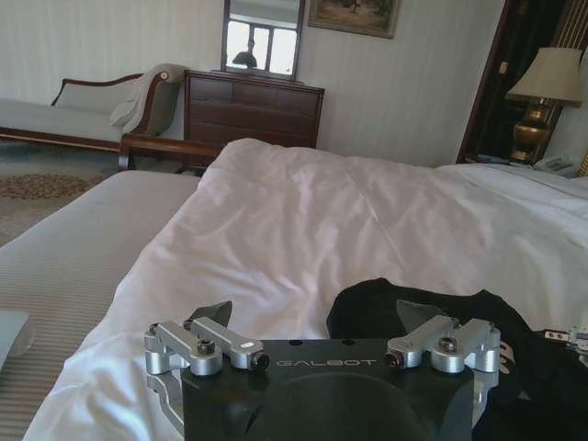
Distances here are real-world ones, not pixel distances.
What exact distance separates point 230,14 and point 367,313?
3.353m

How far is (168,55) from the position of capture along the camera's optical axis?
328.3 centimetres

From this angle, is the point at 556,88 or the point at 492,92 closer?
the point at 556,88

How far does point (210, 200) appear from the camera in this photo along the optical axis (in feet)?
2.750

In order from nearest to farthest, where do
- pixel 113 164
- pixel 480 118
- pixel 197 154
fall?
pixel 197 154, pixel 113 164, pixel 480 118

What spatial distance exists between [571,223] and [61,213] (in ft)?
5.071

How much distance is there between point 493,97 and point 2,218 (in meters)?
3.918

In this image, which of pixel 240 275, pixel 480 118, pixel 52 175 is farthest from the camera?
pixel 480 118

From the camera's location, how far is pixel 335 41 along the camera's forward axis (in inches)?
130.16

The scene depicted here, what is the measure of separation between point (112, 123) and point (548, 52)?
308.1 cm

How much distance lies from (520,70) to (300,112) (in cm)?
200.1

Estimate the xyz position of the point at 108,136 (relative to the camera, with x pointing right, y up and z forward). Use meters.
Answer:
(-1.459, 0.694, 2.816)

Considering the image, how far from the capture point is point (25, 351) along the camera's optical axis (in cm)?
59.6

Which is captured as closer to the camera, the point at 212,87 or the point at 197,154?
the point at 197,154

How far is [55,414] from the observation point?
12.58 inches

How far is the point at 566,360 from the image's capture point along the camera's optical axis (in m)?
0.426

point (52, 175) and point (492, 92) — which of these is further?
point (492, 92)

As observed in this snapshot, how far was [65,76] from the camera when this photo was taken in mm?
3305

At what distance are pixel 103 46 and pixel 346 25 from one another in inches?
86.51

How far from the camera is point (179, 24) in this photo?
3189mm

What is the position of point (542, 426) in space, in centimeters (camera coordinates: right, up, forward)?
(26.2, -21.4, 38.1)

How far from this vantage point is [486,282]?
688mm

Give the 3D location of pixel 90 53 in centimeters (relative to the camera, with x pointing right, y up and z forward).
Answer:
(-185.1, 154.9, 324.3)
